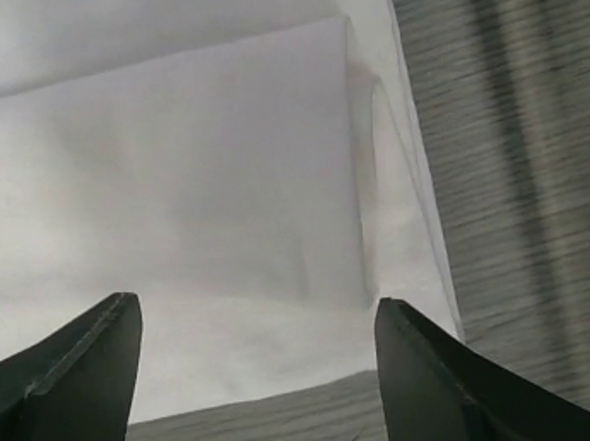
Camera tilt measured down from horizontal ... 66 degrees
